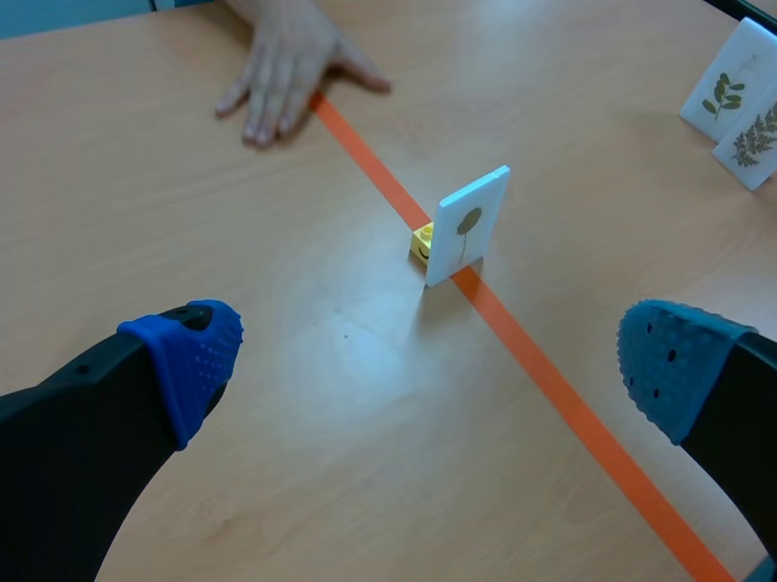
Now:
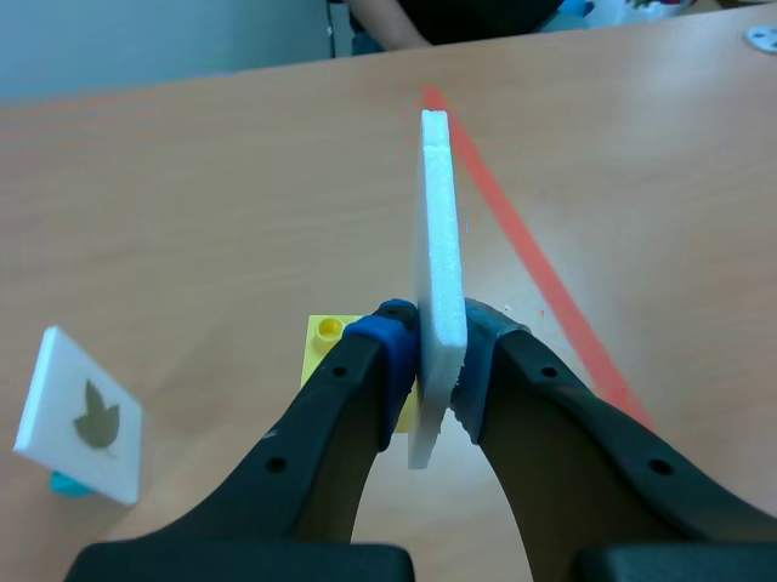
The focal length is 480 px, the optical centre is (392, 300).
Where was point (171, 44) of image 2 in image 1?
out of view
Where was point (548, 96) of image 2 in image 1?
[384, 35]
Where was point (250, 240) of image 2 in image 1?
[104, 223]
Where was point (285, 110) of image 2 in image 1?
[110, 77]
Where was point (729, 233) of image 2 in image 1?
[558, 145]
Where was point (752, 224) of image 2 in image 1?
[574, 135]
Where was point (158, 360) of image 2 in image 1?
[28, 368]
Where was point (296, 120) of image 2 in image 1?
[125, 87]
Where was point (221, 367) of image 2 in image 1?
hidden
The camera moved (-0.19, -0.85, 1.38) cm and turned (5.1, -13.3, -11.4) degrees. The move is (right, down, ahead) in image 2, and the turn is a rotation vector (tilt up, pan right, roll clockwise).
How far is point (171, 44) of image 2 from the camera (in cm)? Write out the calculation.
Match in image 1: out of view, so can't triangulate
Depth ≈ 86.5 cm
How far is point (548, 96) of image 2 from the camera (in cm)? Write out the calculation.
Match in image 1: (384, 35)
Lens distortion: small
With the camera's turn undone = (384, 35) rotated by (-5.1, 13.3, 11.4) degrees = (543, 95)
Parallax in x = 543 - 548 = -5 px, too small to triangulate
Depth ≈ 47.7 cm
